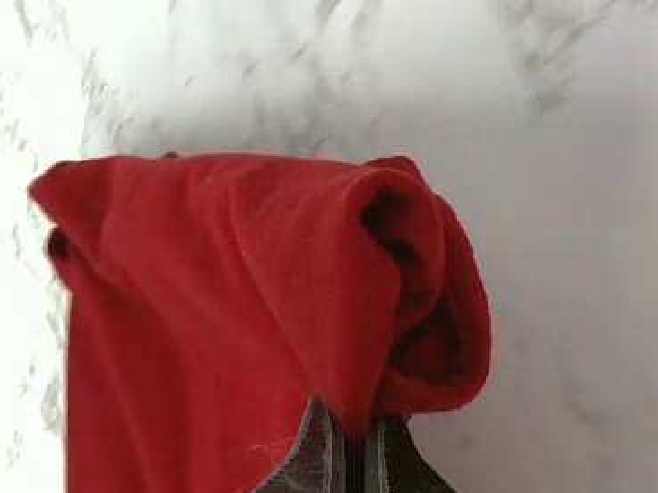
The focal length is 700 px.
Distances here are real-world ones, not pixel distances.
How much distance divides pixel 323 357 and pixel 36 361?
25.0cm

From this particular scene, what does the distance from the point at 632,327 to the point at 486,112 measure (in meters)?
0.090

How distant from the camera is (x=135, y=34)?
306 mm

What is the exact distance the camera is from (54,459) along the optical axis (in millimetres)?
337

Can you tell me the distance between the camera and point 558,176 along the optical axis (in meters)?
0.241

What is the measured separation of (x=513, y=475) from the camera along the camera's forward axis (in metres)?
0.250

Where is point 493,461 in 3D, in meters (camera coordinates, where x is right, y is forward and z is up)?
(0.062, 0.253, -0.081)

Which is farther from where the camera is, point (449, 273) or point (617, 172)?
point (617, 172)

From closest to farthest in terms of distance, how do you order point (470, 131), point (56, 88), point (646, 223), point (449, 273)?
point (449, 273)
point (646, 223)
point (470, 131)
point (56, 88)

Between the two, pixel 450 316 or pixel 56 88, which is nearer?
pixel 450 316

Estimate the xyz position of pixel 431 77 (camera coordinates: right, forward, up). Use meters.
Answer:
(0.037, 0.257, 0.060)

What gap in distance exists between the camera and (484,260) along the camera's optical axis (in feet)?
0.825

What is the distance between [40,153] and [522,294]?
0.224 m

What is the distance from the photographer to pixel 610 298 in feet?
0.771

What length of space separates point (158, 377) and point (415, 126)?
0.131 meters

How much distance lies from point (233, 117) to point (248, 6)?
0.042 m

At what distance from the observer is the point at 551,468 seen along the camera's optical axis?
245 millimetres

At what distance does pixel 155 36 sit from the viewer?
0.990ft

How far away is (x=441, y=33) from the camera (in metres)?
0.255

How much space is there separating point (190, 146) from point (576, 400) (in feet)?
0.598

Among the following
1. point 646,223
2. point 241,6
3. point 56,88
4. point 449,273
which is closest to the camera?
point 449,273

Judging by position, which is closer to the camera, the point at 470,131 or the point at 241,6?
the point at 470,131

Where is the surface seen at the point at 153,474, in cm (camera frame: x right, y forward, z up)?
(-6.6, 25.8, -8.5)
